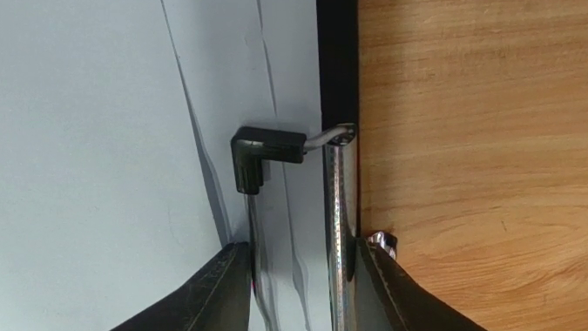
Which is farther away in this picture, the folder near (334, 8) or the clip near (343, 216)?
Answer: Looks like the clip.
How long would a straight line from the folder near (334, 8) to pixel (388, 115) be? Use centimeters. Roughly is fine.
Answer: Straight line: 3 cm.
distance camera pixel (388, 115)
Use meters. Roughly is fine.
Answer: Looks like 0.13 m.
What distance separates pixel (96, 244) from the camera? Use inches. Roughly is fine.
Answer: Estimated at 6 in.
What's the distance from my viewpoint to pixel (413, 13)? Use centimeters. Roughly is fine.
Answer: It's about 11 cm away.
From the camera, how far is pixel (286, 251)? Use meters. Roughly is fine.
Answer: Pixel (286, 251) sits about 0.15 m away.
